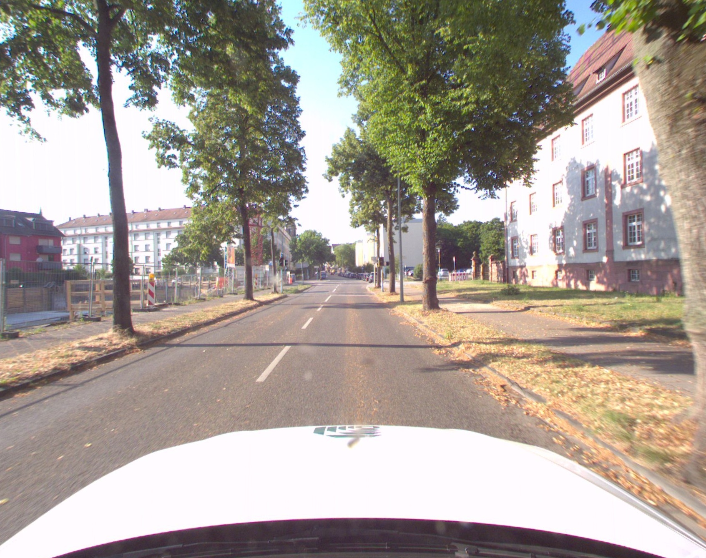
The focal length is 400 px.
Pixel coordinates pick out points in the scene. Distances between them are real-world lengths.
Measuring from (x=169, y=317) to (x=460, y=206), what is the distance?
64.5 ft

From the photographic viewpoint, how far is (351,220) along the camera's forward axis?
4066 cm

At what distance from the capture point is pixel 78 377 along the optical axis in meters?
6.56

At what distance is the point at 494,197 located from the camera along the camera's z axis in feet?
55.0

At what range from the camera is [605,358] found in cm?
664

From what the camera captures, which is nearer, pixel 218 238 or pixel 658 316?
pixel 658 316

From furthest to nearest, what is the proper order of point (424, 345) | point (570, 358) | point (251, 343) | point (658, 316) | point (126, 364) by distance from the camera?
point (658, 316), point (251, 343), point (424, 345), point (126, 364), point (570, 358)

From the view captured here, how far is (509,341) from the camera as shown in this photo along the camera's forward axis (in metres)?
8.49

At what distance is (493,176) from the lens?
17.2 metres

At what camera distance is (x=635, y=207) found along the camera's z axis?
71.0 feet

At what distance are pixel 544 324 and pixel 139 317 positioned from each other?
13.3m

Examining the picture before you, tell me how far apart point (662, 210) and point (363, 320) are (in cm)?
1655

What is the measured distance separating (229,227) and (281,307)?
4.85 m

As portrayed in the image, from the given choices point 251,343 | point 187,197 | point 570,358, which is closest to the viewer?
point 570,358

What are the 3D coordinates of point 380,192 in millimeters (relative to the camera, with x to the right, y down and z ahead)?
(1991, -6189, 29492)

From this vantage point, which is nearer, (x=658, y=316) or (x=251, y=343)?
(x=251, y=343)

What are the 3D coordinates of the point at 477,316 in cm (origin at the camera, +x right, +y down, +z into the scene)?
(404, 122, 1329)

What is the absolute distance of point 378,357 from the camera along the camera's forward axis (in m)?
7.45

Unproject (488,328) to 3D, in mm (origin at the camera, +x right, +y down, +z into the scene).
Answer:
(3369, 1224, 10235)

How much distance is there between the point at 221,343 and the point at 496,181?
12.9 meters

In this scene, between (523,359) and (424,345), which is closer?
(523,359)

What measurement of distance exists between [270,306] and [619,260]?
19453mm

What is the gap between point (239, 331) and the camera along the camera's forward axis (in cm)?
1161
